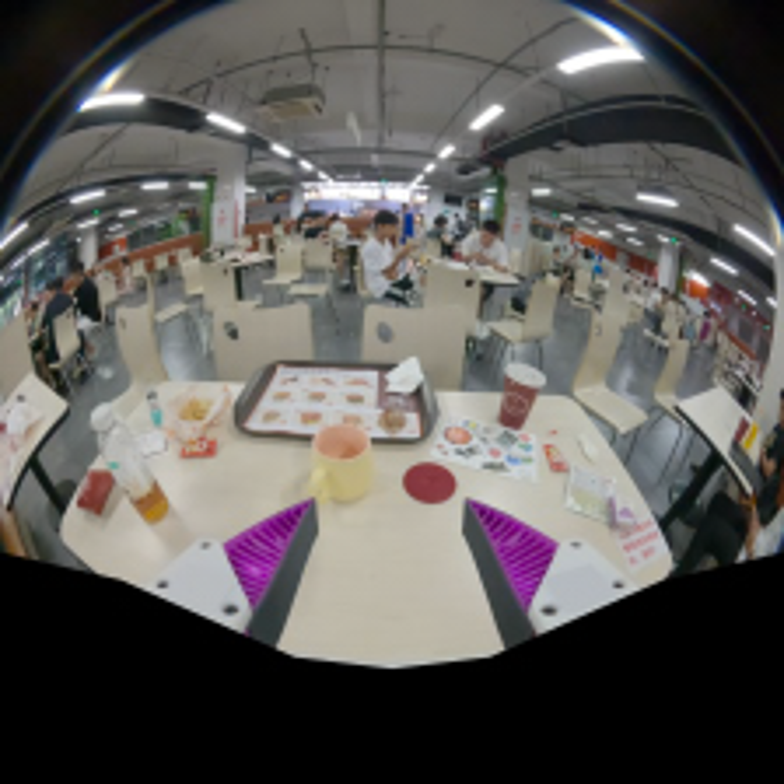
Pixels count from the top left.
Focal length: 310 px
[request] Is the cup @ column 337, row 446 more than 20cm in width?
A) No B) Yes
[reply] A
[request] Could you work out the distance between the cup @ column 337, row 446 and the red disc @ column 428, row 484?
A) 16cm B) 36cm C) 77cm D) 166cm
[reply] A
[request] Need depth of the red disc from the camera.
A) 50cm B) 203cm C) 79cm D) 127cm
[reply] A
